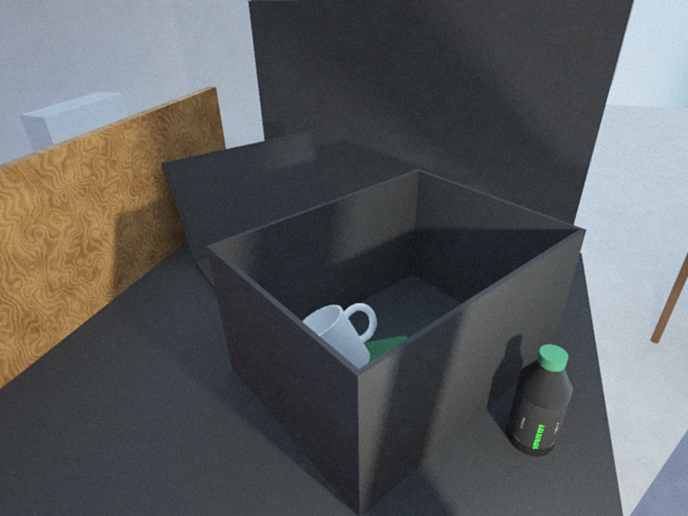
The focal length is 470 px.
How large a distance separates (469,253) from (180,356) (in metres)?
0.503

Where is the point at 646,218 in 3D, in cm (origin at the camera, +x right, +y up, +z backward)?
(161.8, 20.9, -249.0)

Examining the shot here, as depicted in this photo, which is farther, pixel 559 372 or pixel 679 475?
pixel 559 372

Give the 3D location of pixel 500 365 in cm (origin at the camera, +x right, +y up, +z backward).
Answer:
(20.5, -14.2, -61.0)

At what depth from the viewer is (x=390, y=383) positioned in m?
0.443

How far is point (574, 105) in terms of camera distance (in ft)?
3.476

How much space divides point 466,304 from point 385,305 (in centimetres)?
35.9

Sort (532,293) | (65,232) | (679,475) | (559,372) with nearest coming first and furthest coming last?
(679,475), (559,372), (532,293), (65,232)

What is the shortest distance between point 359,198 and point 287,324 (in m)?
0.314

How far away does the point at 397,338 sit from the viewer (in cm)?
71.9

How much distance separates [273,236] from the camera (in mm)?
659

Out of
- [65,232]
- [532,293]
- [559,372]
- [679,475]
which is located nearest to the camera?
[679,475]

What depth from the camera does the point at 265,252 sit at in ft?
2.168

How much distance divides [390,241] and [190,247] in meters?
0.420

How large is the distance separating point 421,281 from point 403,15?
63.7cm

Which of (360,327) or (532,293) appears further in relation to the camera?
(360,327)

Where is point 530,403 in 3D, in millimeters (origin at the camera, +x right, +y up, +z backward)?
(217, -170, -542)

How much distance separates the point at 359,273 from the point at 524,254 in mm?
272

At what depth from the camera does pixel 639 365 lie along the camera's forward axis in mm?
1588

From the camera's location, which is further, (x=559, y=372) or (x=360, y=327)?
(x=360, y=327)

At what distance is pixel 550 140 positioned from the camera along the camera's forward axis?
1114mm

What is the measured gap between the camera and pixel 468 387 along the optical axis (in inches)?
22.46

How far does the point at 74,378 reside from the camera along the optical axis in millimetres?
709
